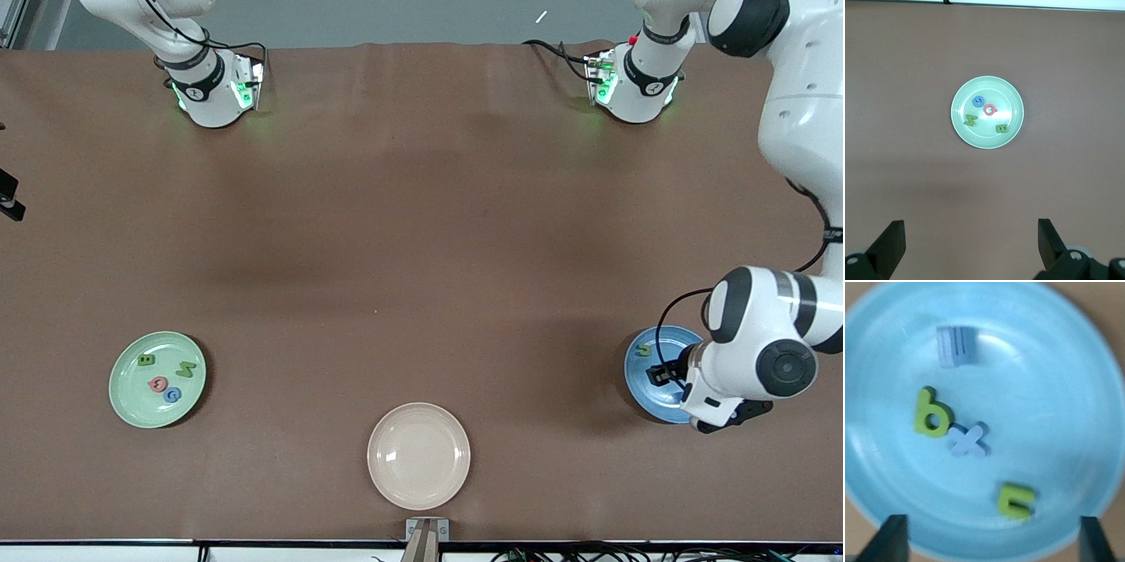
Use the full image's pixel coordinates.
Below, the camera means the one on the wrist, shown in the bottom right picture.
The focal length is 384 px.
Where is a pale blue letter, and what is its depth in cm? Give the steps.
Position in the image: (956, 344)
Edges: (955, 326), (955, 367)
Size in the image = 367 - 326 = 41 px
Actual size ~ 2.5 cm
Distance from the camera = focal length * actual size / size in the image = 384 * 2.5 / 41 = 23.4 cm
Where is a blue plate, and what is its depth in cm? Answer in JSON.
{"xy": [856, 485], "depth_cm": 26.2}
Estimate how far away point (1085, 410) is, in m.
0.241
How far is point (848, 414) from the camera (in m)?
0.254
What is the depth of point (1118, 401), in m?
0.221
